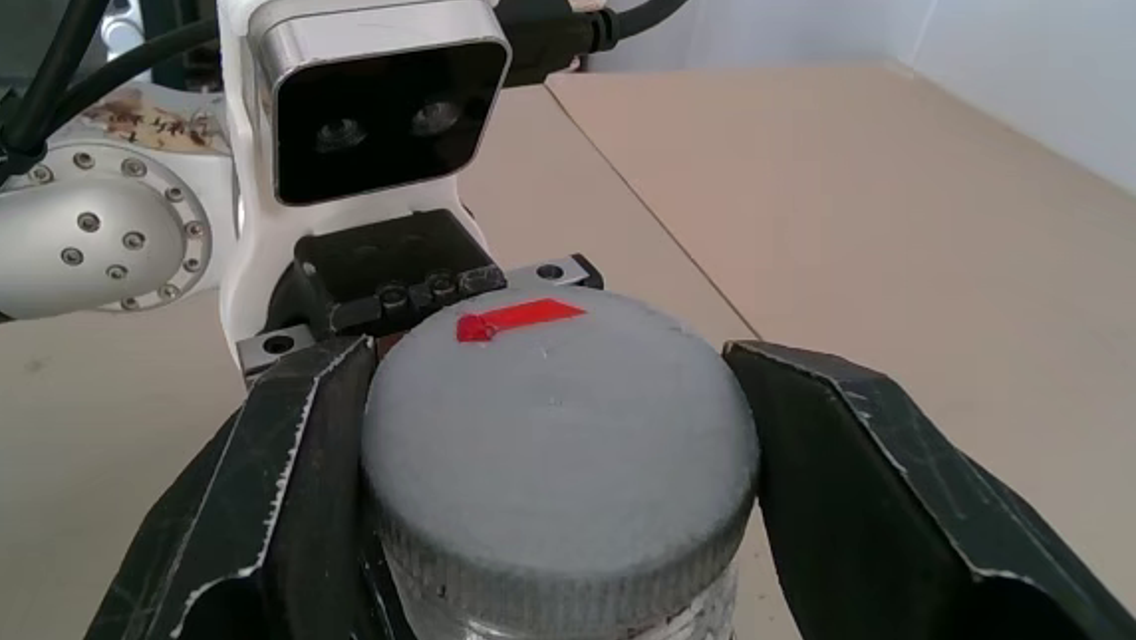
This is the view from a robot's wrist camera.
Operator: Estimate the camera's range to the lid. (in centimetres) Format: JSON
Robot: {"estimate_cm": 9.1}
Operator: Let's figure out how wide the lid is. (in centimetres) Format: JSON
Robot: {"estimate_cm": 4.5}
